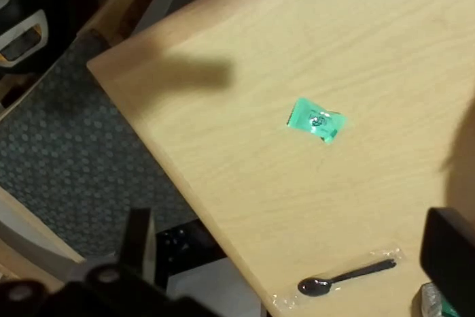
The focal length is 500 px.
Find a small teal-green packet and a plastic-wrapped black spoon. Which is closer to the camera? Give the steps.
Small teal-green packet: at (317, 120), depth: about 55.3 cm
Plastic-wrapped black spoon: at (351, 275), depth: about 68.5 cm
Compare the depths: 55.3 < 68.5
Closer: small teal-green packet
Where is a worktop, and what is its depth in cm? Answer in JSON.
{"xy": [392, 170], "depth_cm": 58.4}
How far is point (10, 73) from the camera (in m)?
1.173
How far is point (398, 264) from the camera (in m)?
0.669
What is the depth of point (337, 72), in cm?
51.9
